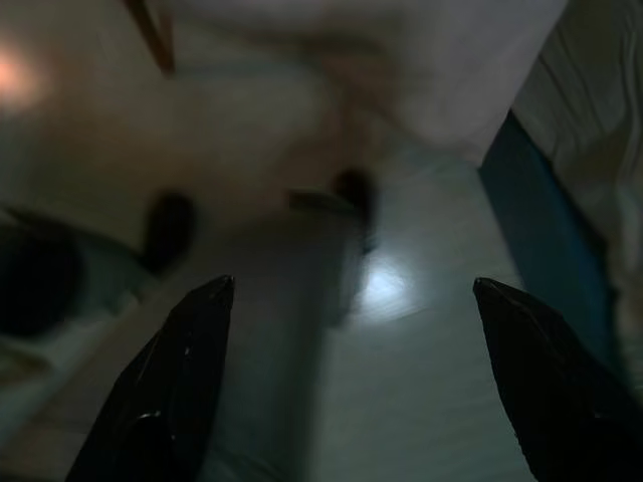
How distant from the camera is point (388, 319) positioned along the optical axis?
0.605 metres

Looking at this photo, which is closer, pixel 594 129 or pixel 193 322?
pixel 193 322

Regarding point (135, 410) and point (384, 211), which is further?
point (384, 211)

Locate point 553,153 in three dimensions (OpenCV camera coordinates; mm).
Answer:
(185, -66, 324)

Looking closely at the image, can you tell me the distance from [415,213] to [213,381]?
530mm

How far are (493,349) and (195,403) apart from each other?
7.0 centimetres

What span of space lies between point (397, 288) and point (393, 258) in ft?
0.148

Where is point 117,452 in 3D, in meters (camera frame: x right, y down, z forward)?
(-0.031, 0.033, 0.062)

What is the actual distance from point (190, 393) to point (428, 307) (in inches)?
22.08

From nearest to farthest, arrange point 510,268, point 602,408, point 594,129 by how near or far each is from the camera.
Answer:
1. point 602,408
2. point 594,129
3. point 510,268

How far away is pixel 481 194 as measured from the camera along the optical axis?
55.4 cm

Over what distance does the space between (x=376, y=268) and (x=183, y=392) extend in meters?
0.534

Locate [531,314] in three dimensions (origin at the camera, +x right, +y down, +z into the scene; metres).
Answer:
(0.044, 0.016, 0.085)

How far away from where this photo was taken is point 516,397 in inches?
3.42

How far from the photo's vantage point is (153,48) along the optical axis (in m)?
0.529

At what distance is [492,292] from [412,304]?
1.694 ft

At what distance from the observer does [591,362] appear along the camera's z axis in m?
0.074

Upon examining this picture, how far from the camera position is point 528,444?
0.082 meters

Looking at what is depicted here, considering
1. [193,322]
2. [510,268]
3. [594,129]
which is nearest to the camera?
[193,322]

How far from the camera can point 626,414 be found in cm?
6.4

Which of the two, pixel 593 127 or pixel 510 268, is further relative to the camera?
pixel 510 268

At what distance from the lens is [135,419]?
66mm

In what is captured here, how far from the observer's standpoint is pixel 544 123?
0.314m
